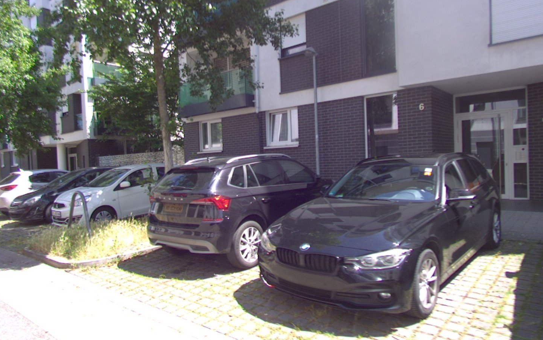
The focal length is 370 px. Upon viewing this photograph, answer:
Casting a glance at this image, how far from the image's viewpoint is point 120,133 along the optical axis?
2075cm

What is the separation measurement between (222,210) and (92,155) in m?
19.8

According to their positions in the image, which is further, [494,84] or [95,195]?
[494,84]

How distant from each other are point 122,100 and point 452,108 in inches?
609

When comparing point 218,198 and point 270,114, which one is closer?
point 218,198

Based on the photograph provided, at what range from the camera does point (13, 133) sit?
14568mm

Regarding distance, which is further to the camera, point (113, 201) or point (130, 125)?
point (130, 125)

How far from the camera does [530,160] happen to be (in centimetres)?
1016

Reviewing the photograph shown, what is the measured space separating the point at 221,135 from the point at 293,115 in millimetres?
3176

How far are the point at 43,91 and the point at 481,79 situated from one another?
16211 millimetres

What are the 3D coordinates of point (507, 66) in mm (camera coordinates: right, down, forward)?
(4994, -2123, 8073)

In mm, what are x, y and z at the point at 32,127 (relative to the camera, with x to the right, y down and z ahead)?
(-10263, -1748, 15731)

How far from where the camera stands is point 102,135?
2166 centimetres

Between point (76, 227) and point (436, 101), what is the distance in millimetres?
8958

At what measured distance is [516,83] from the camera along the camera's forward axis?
9.84 m

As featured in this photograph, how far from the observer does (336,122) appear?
11229 mm

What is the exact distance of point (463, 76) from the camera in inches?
337

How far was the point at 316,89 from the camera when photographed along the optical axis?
11.5 meters

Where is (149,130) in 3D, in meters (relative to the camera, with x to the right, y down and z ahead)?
(-6.55, -2.03, 19.75)

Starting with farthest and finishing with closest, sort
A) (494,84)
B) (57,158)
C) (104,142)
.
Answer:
(57,158) → (104,142) → (494,84)

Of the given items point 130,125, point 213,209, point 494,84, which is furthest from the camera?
point 130,125

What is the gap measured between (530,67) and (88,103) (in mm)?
21281

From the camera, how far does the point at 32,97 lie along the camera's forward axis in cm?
1582
